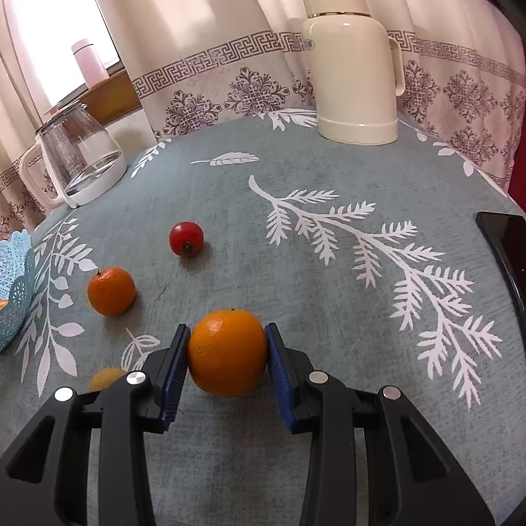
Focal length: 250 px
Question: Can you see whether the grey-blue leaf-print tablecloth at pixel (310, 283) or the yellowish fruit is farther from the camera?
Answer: grey-blue leaf-print tablecloth

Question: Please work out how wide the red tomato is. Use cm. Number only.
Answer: 2.9

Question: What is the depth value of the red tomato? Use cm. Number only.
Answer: 19.2

